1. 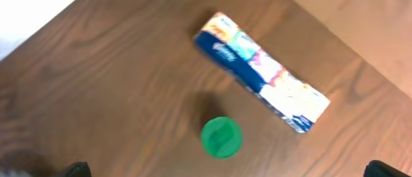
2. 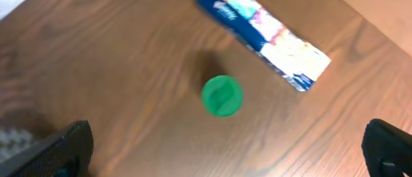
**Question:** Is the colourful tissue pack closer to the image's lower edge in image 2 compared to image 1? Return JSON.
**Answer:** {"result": "no"}

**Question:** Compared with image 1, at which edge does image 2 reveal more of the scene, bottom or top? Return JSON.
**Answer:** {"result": "bottom"}

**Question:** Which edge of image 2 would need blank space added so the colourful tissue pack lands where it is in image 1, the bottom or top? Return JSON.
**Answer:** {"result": "top"}

